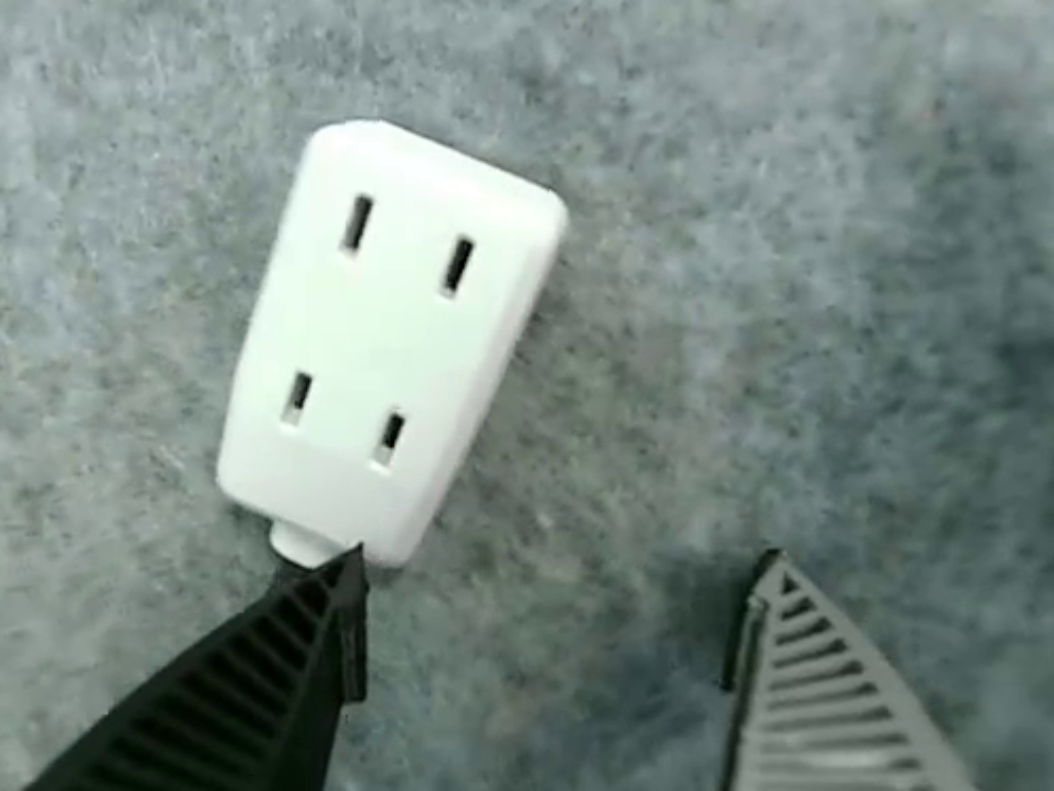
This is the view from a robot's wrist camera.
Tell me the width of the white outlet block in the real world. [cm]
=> 3.0 centimetres
